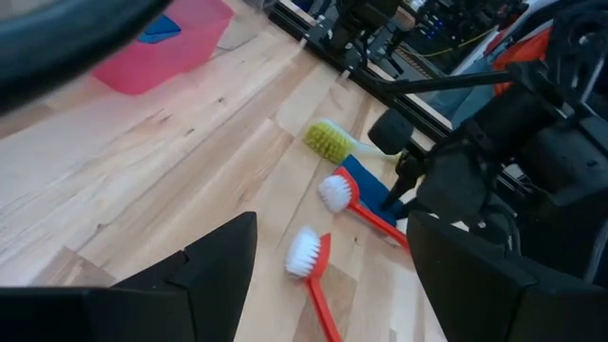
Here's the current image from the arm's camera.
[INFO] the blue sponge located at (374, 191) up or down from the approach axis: down
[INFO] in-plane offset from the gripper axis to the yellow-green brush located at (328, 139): 1.8 centimeters to the right / 4.0 centimeters down
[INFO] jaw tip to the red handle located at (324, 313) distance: 16.4 centimeters
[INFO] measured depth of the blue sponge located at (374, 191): 39.9 centimeters
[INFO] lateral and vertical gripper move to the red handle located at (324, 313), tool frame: 0.4 centimeters to the right / 13.3 centimeters down
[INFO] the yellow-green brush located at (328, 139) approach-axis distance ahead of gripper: 30.1 centimeters
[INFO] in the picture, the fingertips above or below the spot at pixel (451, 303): above
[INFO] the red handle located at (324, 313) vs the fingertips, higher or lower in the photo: lower
